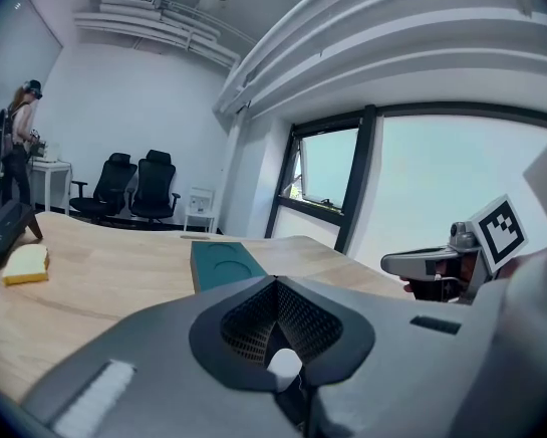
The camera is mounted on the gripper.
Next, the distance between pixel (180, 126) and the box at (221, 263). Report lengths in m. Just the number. 2.416
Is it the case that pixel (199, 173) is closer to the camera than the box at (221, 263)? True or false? false
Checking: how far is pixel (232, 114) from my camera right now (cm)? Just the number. 197.9
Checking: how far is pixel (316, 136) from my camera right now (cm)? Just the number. 146.4
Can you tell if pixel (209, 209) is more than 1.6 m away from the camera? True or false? true
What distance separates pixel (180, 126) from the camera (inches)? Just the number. 70.5
